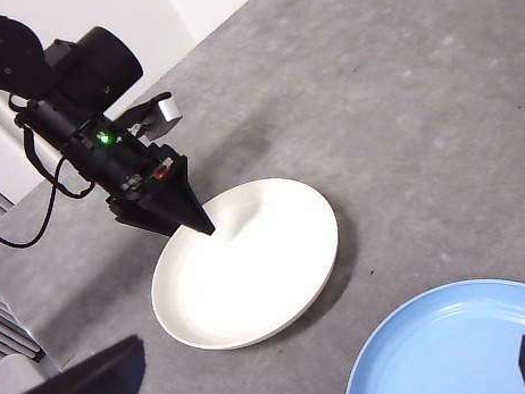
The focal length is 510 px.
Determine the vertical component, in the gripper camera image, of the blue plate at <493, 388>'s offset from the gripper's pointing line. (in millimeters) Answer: 171 millimetres down
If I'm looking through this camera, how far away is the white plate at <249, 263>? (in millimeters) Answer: 523 millimetres
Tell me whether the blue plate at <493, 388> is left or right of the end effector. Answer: right
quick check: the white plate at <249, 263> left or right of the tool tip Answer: left
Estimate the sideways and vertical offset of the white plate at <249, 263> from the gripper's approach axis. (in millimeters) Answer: 84 millimetres left and 152 millimetres down
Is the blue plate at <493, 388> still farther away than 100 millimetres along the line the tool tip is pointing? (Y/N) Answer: Y
